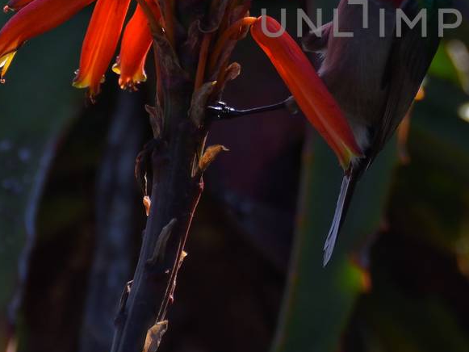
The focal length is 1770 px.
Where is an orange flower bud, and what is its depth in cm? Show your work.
Location: (306, 88)
Edges: (260, 18), (353, 158)
Size in the image = √((353 - 260)² + (158 - 18)²) = 168 px
Actual size ≈ 4.3 cm
Distance from the camera = focal length × actual size / size in the image = 1770 × 4.3 / 168 = 45.3 cm
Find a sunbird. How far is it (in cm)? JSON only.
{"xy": [392, 20], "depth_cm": 46.8}
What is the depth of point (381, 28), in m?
0.469
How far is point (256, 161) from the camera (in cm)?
61.8
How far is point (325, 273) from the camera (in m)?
0.593
